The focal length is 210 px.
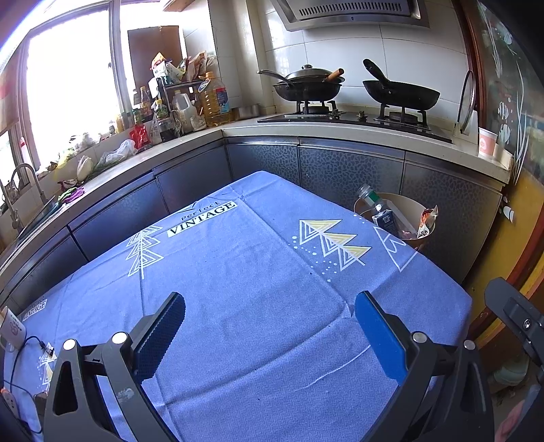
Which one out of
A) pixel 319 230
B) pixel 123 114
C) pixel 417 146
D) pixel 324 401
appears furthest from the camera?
pixel 123 114

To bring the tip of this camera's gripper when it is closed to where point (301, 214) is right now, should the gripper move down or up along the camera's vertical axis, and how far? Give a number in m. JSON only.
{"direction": "up", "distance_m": 0.074}

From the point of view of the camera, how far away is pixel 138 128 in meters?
0.89

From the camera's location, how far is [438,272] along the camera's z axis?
244 millimetres

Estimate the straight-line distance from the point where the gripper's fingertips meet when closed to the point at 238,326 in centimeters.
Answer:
14.4

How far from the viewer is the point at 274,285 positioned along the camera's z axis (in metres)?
0.29

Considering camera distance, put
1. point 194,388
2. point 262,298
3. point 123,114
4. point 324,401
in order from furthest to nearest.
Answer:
point 123,114, point 262,298, point 194,388, point 324,401

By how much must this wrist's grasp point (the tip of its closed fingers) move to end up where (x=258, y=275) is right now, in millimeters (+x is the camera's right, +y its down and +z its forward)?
(-15, 26, 172)

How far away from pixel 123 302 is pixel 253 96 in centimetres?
127.7

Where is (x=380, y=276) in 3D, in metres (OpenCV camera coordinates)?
(0.161, 0.061, 0.267)

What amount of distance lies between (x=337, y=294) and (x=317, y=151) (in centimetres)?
54.9

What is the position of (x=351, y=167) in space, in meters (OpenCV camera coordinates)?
(0.266, -0.219, 0.621)

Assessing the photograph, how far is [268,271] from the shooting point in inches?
12.07

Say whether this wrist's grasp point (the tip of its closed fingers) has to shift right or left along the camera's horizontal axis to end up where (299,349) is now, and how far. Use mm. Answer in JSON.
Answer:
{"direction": "right", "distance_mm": 34}

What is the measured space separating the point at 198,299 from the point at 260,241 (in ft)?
0.47

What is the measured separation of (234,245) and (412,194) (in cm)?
55.0

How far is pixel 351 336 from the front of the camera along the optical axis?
21.3cm

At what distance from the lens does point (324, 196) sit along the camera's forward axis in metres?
0.75

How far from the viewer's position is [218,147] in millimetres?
871

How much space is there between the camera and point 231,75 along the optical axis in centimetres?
100.5

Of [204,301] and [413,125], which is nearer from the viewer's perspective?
[204,301]

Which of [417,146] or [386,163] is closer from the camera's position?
[417,146]

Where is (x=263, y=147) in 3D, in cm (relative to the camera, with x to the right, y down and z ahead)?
(-2.5, -34.9, 78.7)

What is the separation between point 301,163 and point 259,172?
224 millimetres

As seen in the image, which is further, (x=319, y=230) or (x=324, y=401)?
(x=319, y=230)

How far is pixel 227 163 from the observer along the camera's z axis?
939 mm

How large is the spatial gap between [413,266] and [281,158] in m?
0.63
